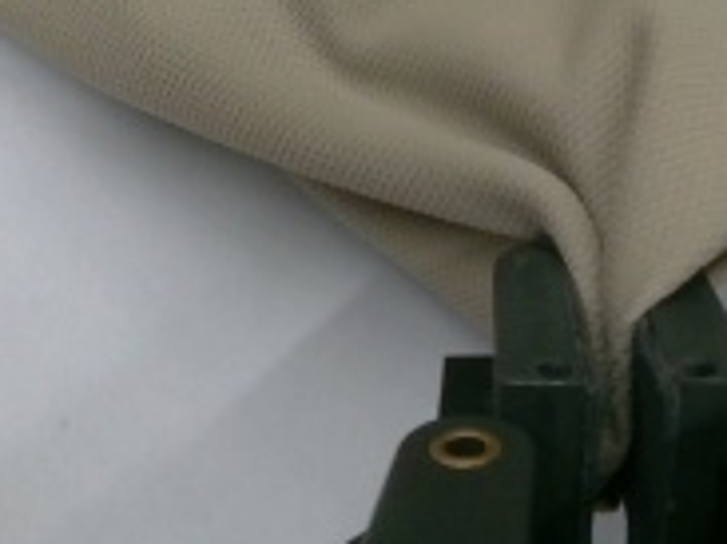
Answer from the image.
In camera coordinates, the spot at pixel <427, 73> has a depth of 11 cm.
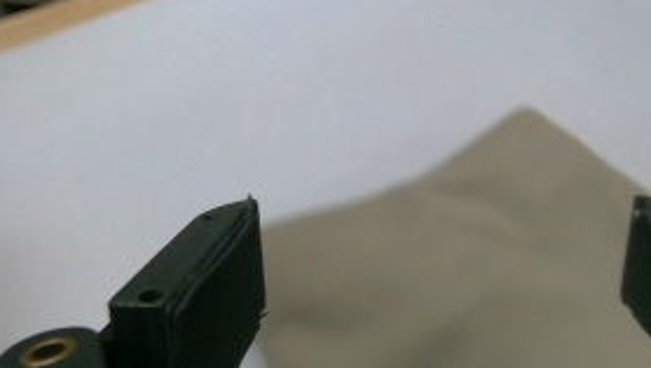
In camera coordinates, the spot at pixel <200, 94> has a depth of 31 cm.
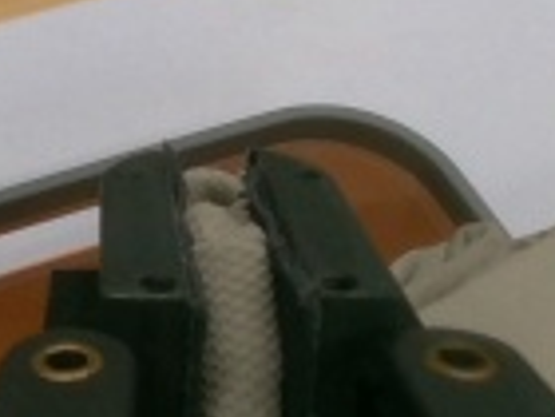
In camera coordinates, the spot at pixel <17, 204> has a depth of 22 cm.
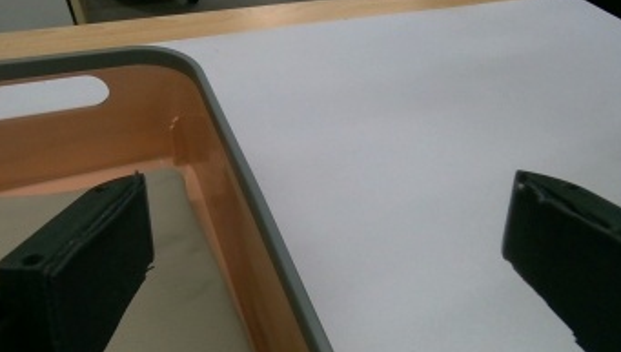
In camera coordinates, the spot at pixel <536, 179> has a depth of 9 cm.
